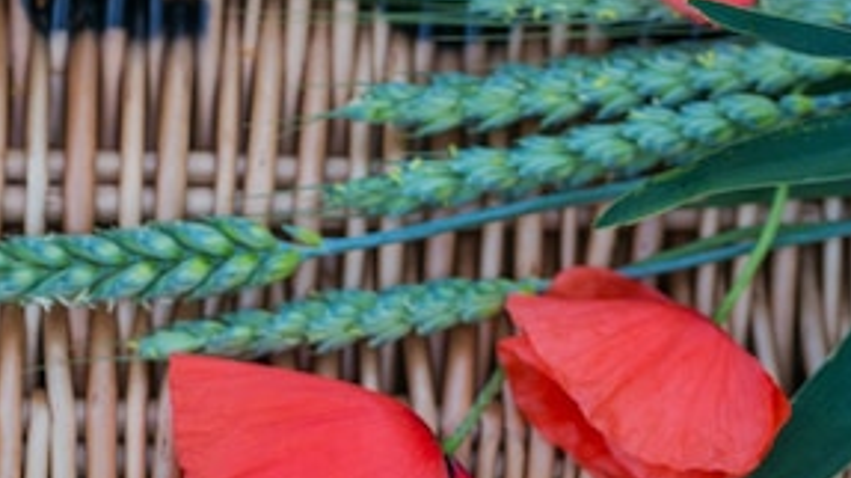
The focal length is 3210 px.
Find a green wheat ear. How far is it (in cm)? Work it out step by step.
Location: (582, 87)
Endpoints: (333, 111), (843, 63)
Apparent span = √((843 - 333)² + (111 - 63)²) = 512 px
Actual span ≈ 8.8 cm
Depth = focal length × actual span / apparent span = 3210 × 8.8 / 512 = 55.2 cm
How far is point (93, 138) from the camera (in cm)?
56.9
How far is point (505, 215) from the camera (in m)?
0.554
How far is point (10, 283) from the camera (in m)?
0.546
